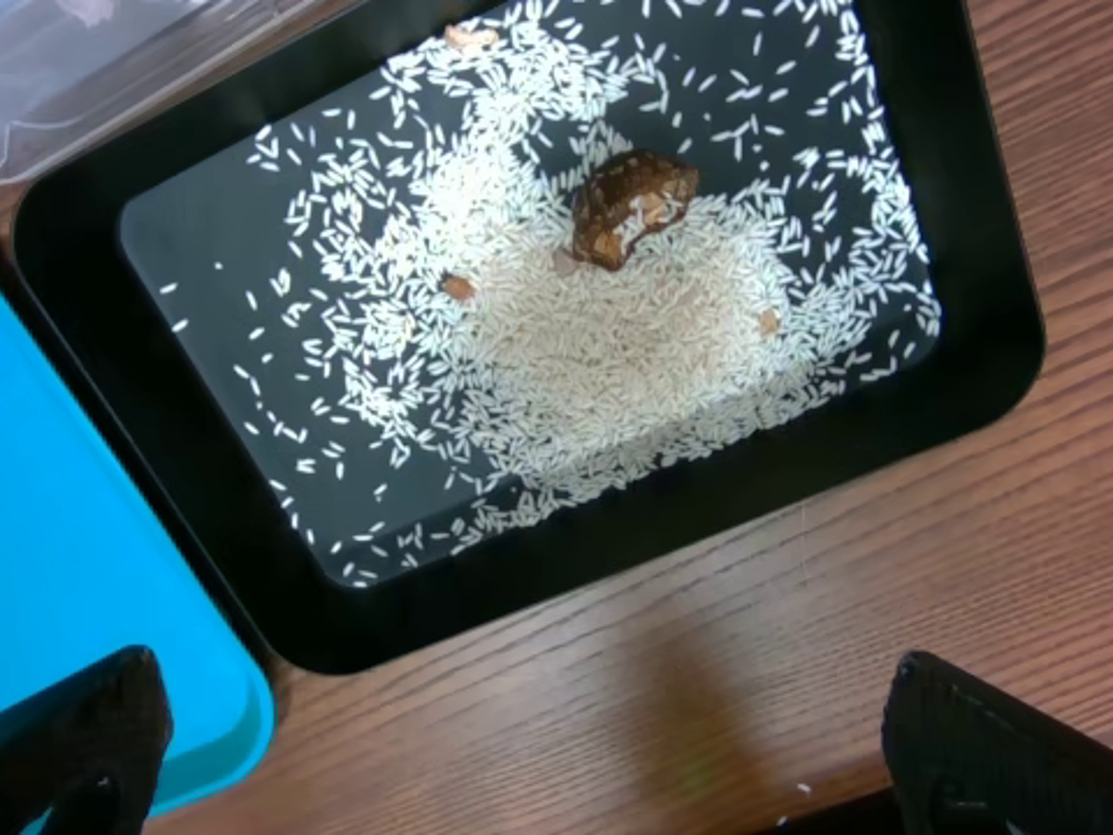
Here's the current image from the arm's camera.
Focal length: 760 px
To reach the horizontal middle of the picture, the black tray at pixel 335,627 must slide right.
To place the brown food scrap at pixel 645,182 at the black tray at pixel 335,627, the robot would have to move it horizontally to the left in the image.
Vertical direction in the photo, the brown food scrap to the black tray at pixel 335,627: down.
